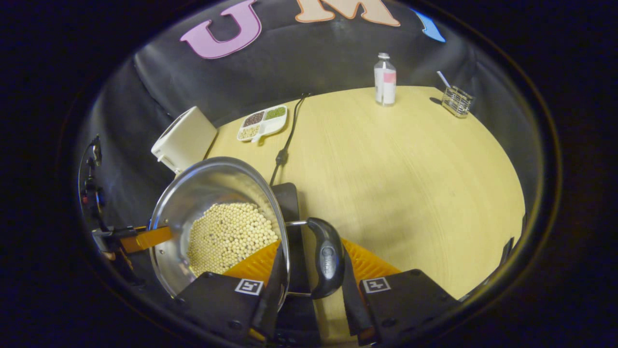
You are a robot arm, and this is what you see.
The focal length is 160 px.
[request] Identify whichever of the spot at pixel <366, 210> and the spot at pixel <197, 145> lies farther from the camera.
a) the spot at pixel <366, 210>
b) the spot at pixel <197, 145>
[reply] b
[request] What's the as-the-crow-flies distance from the spot at pixel <366, 210> to the spot at pixel <427, 216>?
a) 10.6 centimeters
b) 27.5 centimeters
c) 17.1 centimeters
d) 6.6 centimeters
[reply] a
[request] need distance the spot at pixel <392, 120> to the spot at pixel <308, 104>
a) 26.7 centimeters
b) 14.5 centimeters
c) 4.3 centimeters
d) 7.8 centimeters
[reply] a
[request] 63 centimeters — is the spot at pixel <293, 67> closer than that to the camera?
a) No
b) Yes
[reply] b
